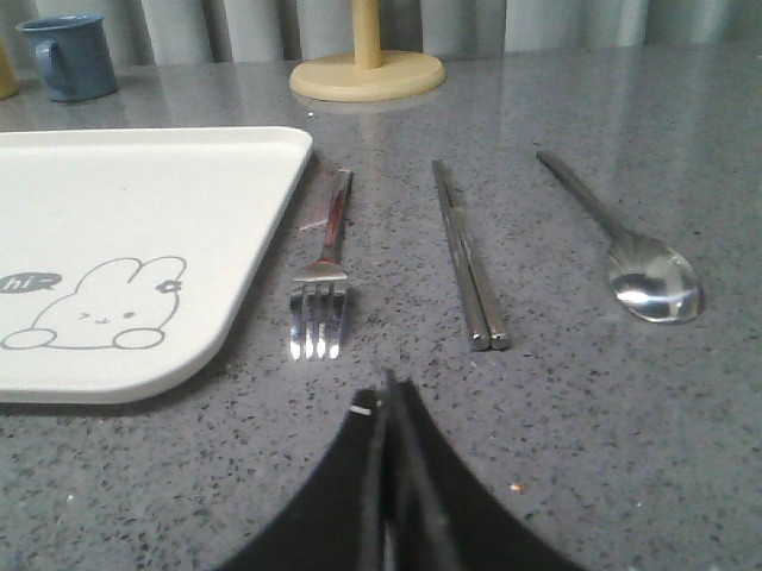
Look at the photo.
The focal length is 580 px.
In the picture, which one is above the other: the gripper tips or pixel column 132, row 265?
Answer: pixel column 132, row 265
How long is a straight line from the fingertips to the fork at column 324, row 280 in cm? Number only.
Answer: 13.6
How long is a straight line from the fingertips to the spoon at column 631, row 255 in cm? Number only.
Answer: 19.5
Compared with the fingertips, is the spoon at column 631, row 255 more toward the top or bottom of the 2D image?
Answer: top
